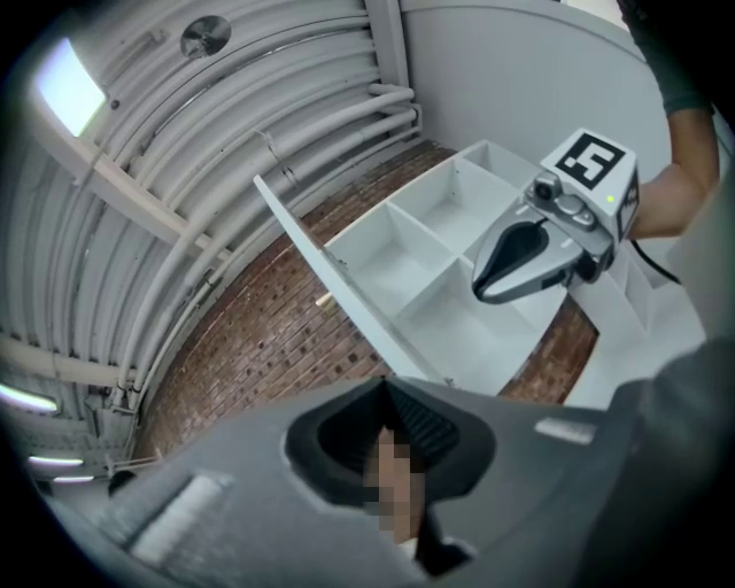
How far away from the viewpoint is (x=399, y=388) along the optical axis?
0.09 meters

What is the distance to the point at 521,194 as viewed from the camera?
47.6 centimetres

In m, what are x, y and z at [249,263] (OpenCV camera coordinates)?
(-0.829, -0.184, 1.017)

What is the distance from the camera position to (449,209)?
78.4 centimetres

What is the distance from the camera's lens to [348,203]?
1013 mm

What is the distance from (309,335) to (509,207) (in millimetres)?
970

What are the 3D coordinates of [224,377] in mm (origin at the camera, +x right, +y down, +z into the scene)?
(-881, 514, 779)

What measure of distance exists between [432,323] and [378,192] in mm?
893

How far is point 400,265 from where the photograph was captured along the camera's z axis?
0.61m

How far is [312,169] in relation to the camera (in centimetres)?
81.6

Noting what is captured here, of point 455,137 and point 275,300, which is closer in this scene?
point 275,300

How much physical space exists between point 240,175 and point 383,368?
3.620 feet

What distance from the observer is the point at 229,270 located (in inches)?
38.86

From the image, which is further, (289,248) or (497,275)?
(289,248)

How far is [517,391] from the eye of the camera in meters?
0.54

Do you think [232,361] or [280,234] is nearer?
[232,361]

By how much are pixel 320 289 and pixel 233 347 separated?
25.69 inches
